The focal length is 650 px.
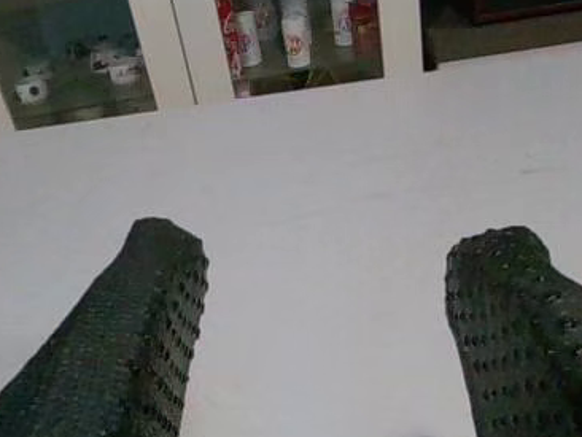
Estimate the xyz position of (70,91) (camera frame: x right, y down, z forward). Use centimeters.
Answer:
(-35.6, -20.6, 103.0)

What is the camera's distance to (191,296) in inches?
3.76

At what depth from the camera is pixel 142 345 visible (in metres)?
0.07

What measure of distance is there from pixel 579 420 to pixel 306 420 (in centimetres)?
19.7

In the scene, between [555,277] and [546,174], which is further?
[546,174]

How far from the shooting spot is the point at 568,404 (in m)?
0.07

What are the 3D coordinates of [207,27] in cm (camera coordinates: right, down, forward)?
(-12.6, -28.7, 95.9)

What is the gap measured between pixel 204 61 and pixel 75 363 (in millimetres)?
960

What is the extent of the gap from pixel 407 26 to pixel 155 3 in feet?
1.24

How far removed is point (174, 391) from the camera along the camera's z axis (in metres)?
0.08

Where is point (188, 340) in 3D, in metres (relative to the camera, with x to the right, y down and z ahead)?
(-0.015, 0.018, 0.094)

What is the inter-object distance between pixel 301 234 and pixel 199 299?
10.80 inches

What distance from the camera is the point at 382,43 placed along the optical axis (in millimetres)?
977

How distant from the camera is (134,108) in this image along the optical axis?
1.03 meters

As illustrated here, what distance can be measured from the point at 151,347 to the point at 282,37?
39.26 inches

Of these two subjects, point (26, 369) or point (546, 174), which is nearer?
point (26, 369)

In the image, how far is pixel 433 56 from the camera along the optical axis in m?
1.00

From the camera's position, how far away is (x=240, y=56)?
101.6 cm

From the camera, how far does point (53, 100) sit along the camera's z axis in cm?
104.1

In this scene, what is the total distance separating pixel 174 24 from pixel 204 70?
0.08 meters
